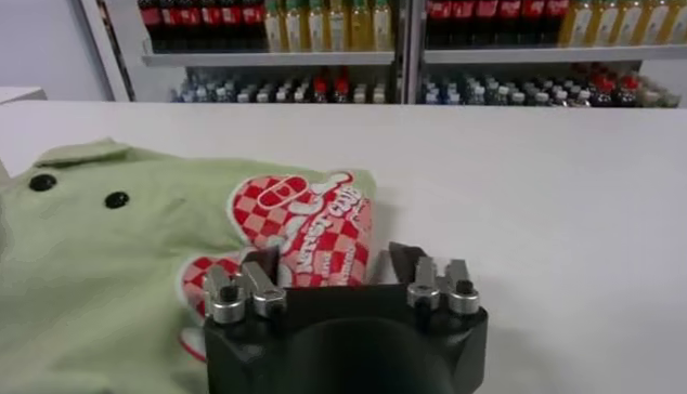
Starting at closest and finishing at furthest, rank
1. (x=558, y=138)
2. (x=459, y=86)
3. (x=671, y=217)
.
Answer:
(x=671, y=217) → (x=558, y=138) → (x=459, y=86)

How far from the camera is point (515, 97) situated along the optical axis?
4.025ft

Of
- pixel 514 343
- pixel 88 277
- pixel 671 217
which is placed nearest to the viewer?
pixel 514 343

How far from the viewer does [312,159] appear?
352 millimetres

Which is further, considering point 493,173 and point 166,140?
point 166,140

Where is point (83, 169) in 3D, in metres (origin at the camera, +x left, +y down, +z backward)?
(0.224, -0.024, -0.310)

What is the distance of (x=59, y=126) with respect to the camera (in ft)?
1.489

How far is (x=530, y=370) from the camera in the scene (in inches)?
6.34

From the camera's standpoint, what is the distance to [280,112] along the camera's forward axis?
0.476 meters

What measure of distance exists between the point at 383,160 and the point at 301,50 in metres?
1.016

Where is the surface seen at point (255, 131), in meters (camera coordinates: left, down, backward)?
(0.102, -0.076, -0.418)

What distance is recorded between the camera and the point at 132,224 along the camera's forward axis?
0.253 m

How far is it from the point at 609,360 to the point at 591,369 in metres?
0.012

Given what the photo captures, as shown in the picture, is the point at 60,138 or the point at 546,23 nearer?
the point at 60,138

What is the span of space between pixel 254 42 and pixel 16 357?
124.3cm

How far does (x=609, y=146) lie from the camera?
35.5 centimetres

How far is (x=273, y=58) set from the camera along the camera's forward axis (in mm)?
1223

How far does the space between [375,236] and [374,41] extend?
1.101 m

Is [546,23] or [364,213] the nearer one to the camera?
[364,213]

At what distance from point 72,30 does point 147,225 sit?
226.3cm

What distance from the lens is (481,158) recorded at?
0.343 m

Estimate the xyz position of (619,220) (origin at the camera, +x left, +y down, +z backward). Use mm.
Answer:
(-198, 17, -254)

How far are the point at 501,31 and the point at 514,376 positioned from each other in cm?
126.0
